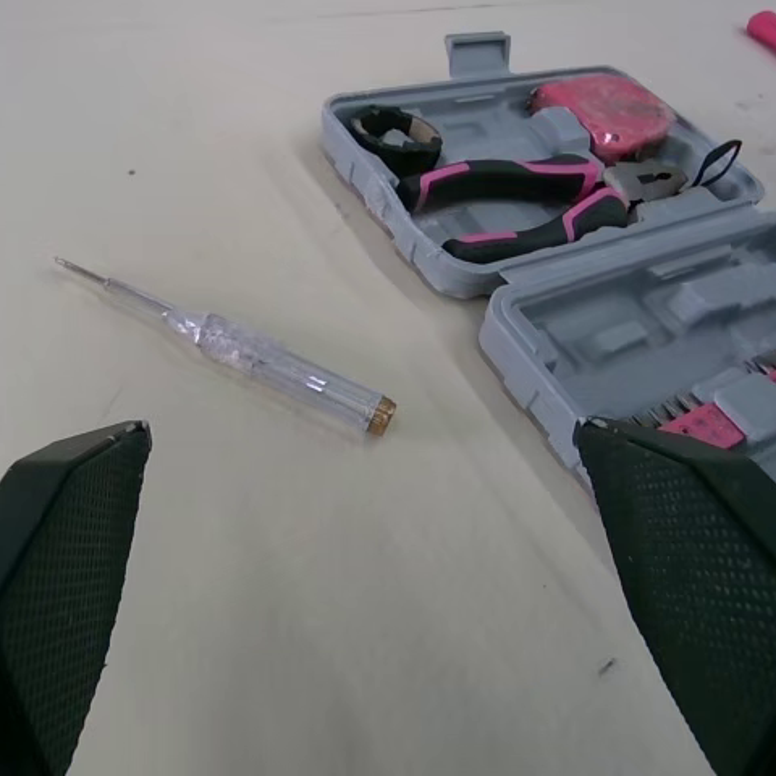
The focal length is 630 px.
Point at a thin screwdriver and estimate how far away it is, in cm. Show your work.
Pixel: (225, 340)
Endpoints: (55, 261), (390, 419)
Size in pixels = √((390 - 55)² + (419 - 261)²) = 370 px
Actual size ≈ 13.3 cm
Depth = focal length · actual size / size in pixels = 630 · 13.3 / 370 = 22.6 cm
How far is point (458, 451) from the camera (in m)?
0.208
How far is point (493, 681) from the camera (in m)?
0.168
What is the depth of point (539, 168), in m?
0.279
